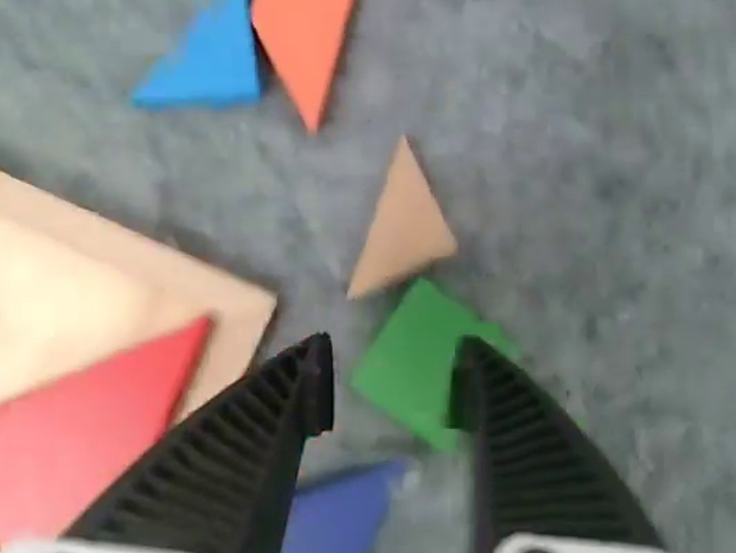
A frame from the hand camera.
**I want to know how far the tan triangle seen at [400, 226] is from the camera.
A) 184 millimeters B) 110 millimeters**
A)

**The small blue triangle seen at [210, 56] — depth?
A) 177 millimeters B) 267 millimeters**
A)

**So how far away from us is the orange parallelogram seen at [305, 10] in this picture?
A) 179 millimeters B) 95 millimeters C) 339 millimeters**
A)

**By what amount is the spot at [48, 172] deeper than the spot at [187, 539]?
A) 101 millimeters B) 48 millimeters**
A)

